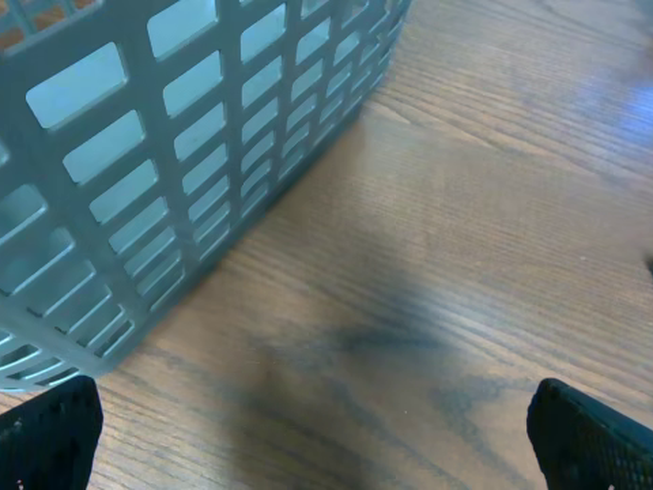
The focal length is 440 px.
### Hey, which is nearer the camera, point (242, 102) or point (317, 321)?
Point (242, 102).

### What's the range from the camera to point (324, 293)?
0.288 m.

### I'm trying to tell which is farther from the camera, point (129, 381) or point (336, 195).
Point (336, 195).

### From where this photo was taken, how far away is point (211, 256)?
0.268 m.

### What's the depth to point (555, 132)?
0.384 m.

